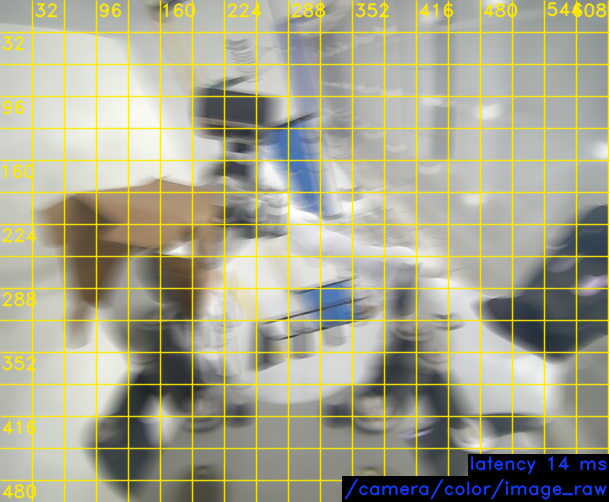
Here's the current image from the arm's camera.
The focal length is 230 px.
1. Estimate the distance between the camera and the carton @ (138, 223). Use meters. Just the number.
0.13
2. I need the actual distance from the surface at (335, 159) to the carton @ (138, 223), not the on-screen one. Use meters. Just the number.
6.29
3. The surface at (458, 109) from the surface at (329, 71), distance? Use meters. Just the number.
3.77
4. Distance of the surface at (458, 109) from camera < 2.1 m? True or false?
False
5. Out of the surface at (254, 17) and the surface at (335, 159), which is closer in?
surface at (254, 17)
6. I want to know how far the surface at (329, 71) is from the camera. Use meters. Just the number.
5.67
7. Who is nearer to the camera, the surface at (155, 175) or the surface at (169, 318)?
surface at (169, 318)
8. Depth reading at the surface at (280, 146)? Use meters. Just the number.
2.80
